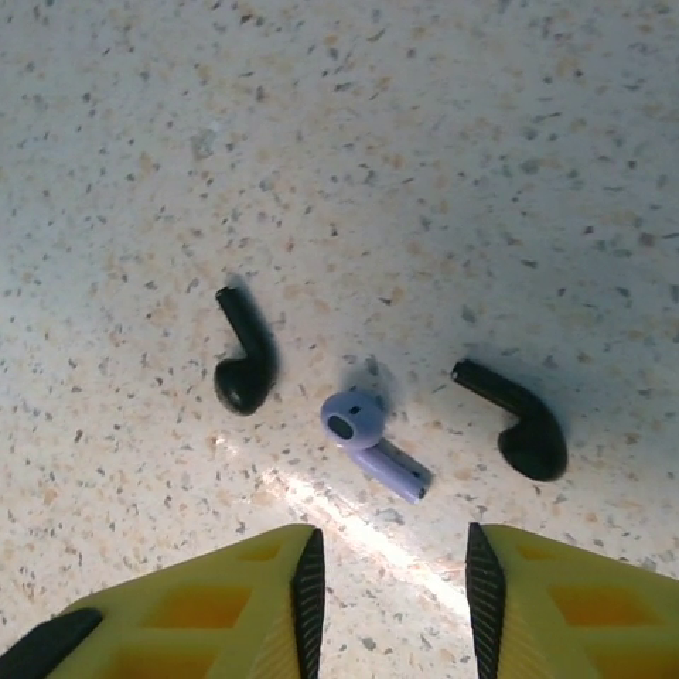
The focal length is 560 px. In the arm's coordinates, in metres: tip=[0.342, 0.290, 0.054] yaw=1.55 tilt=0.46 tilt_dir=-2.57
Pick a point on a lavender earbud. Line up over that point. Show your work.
Lavender earbud: pixel (368, 439)
Going straight down, the gripper lands at: (441, 474)
Gap right in the picture ≈ -0.014 m
Gap up in the picture ≈ 0.011 m
Picture right, in the arm's axes = (cos(yaw), sin(yaw)) = (cos(1.55), sin(1.55)) = (0.021, 1.000)
Picture up, in the arm's axes = (-sin(yaw), cos(yaw)) = (-1.000, 0.021)
Move = gap right × picture right + gap up × picture up = -0.014 × (0.021, 1.000) + 0.011 × (-1.000, 0.021) = (-0.011, -0.014) m
Goal = tip + move = (0.342, 0.290) + (-0.011, -0.014) = (0.331, 0.276) m
Distance to move = √((-0.011)² + (-0.014)²) = 0.018 m
Lined up before moving (within 0.02 m)? 0.018 < 0.02, so yes
